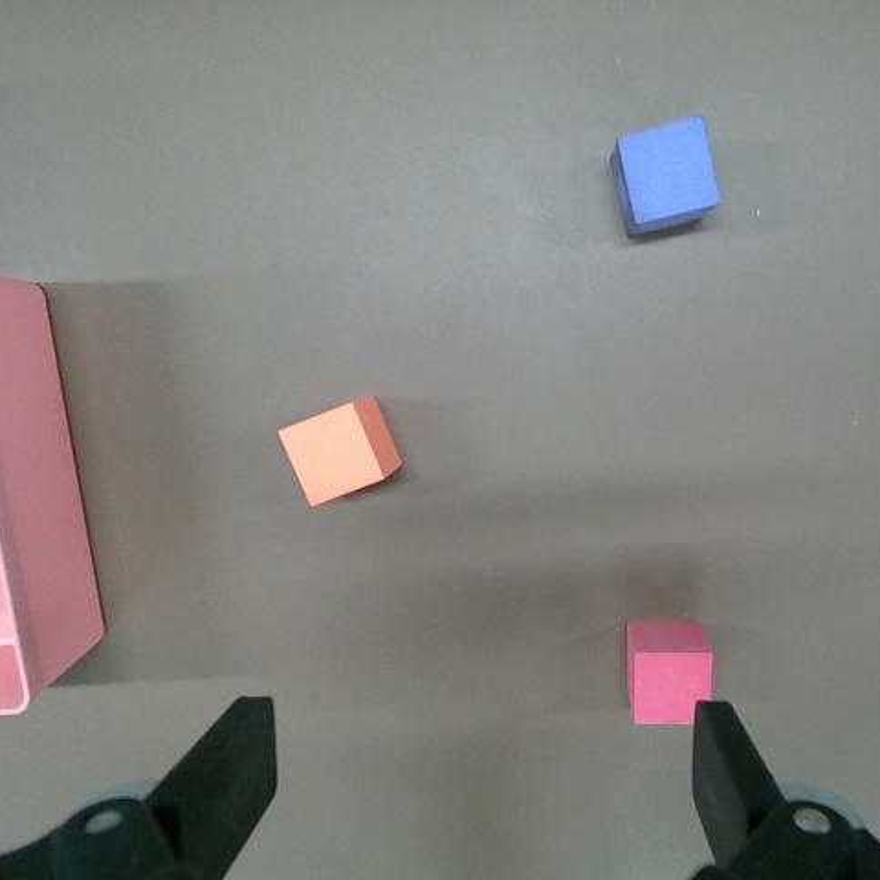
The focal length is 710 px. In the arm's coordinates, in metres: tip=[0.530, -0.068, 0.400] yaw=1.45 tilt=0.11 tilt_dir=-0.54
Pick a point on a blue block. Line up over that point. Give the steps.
Blue block: at (662, 165)
Going straight down, the gripper lands at: (542, 429)
Error right in the picture ≈ 0.085 m
Error up in the picture ≈ 0.187 m
Picture right, in the arm's axes = (cos(yaw), sin(yaw)) = (cos(1.45), sin(1.45)) = (0.121, 0.993)
Picture up, in the arm's axes = (-sin(yaw), cos(yaw)) = (-0.993, 0.121)
Move = error right * picture right + error up * picture up = 0.085 * (0.121, 0.993) + 0.187 * (-0.993, 0.121) = (-0.175, 0.107) m
New position = tip + move = (0.530, -0.068) + (-0.175, 0.107) = (0.355, 0.039) m
Distance to move = sqrt((-0.175)^2 + 0.107^2) = 0.205 m
Lined up before the move (within 0.02 m)? 0.205 >= 0.02, so no
